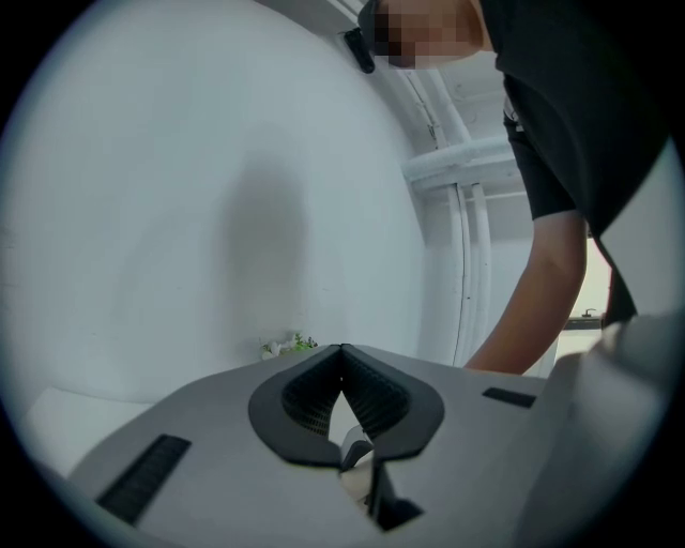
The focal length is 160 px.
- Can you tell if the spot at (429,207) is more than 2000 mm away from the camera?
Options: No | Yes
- No
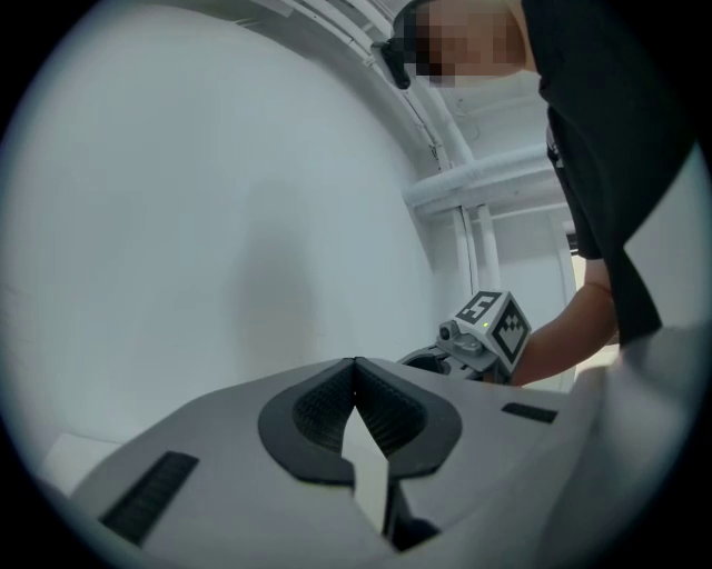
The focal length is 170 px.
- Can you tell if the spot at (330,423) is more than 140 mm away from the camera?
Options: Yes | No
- No
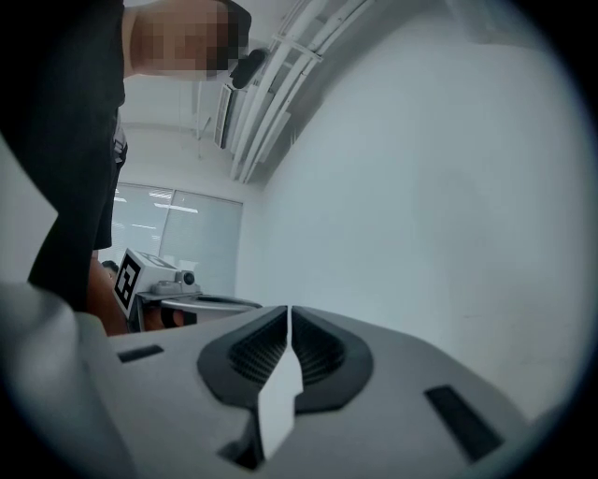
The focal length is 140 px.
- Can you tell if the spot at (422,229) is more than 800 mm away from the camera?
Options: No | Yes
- No
